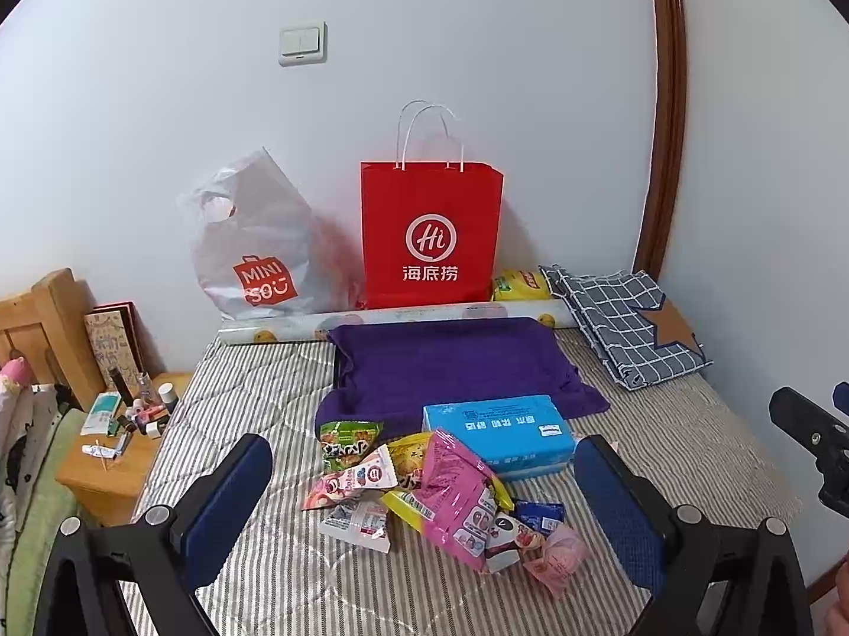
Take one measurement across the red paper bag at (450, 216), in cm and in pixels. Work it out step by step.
Real size ≈ 22.4 cm
Edges: (362, 219), (498, 215)
Size in pixels = sqrt((498 - 362)^2 + (219 - 215)^2) = 136 px
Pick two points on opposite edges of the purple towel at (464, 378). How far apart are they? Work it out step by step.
Real size ≈ 34.2 cm
Edges: (331, 386), (579, 373)
Size in pixels = sqrt((579 - 331)^2 + (386 - 373)^2) = 248 px
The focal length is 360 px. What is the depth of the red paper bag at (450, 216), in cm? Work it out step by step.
Distance from the camera = focal length * real size / size in pixels = 360 * 22.4 / 136 = 59.3 cm
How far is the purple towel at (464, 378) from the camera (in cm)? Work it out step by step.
Distance from the camera = focal length * real size / size in pixels = 360 * 34.2 / 248 = 49.6 cm
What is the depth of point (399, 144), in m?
0.610
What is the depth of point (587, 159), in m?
0.668
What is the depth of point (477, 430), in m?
0.365
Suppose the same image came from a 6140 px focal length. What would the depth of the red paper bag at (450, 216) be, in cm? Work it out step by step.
Distance from the camera = focal length * real size / size in pixels = 6140 * 22.4 / 136 = 1011.3 cm
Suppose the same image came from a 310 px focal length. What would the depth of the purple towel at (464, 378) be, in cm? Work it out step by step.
Distance from the camera = focal length * real size / size in pixels = 310 * 34.2 / 248 = 42.8 cm
